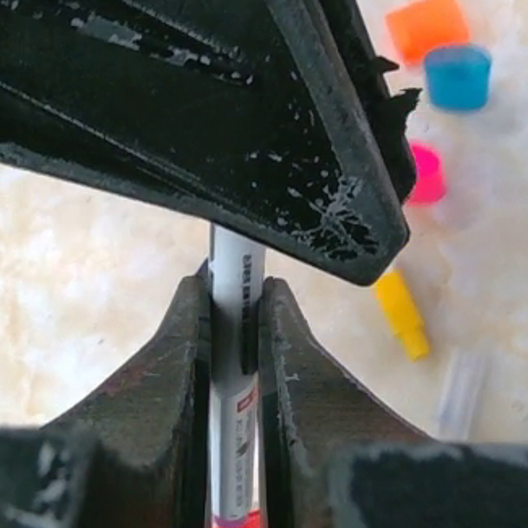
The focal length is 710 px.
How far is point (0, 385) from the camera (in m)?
0.324
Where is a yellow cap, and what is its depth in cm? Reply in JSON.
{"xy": [410, 320], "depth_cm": 27.3}
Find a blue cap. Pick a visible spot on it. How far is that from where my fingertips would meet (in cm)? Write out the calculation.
Where the fingertips would meet: at (241, 297), depth ≈ 14.9 cm
Blue cap: at (454, 64), depth ≈ 28.3 cm
Ahead = object depth - fingertip depth = 28.3 - 14.9 = 13.4 cm
Right of the fingertips ≈ 8.2 cm
Down from the fingertips ≈ -7.5 cm
Straight-line distance = sqrt(ahead^2 + right^2 + down^2) = sqrt(13.4^2 + 8.2^2 + (-7.5)^2) = 17.4 cm
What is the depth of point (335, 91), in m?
0.090
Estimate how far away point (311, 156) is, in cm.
9.6
